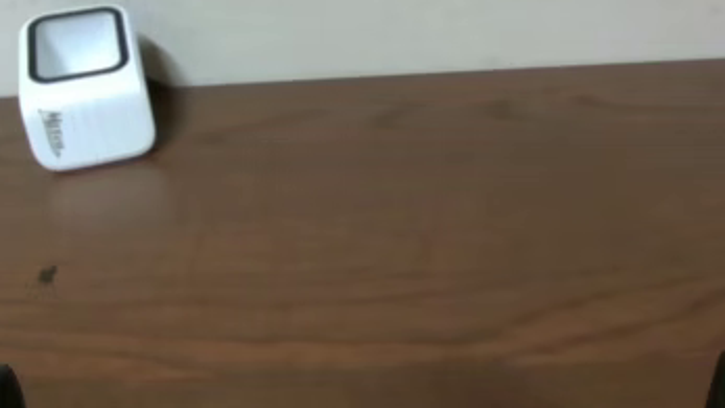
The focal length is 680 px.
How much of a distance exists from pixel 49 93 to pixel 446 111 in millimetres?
297

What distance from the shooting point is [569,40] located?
1.940 feet

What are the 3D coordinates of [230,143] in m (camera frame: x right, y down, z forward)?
(-0.102, -0.047, 0.521)

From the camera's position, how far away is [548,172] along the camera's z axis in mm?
463

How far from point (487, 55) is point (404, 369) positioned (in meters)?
0.36

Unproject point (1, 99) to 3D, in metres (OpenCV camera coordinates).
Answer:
(-0.333, -0.097, 0.614)

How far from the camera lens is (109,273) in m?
0.40

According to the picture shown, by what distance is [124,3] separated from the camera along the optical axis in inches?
22.42

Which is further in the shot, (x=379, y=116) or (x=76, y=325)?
(x=379, y=116)

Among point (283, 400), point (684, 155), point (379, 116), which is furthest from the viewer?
point (379, 116)

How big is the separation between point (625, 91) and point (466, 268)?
273 mm

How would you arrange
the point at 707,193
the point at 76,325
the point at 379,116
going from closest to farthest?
the point at 76,325, the point at 707,193, the point at 379,116

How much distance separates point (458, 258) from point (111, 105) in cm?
26.5

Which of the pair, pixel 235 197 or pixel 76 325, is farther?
pixel 235 197

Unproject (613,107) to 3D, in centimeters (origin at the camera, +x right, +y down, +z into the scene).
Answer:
(19.9, -7.7, 53.8)

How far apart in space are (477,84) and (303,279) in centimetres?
28.1

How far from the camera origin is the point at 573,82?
579mm

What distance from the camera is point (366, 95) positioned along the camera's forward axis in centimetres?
58.0

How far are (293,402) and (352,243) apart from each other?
12.0cm

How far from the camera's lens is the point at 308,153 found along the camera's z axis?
1.649 feet

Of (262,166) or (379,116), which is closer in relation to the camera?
(262,166)

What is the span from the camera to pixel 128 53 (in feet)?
1.62

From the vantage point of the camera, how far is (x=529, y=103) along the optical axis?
21.62 inches
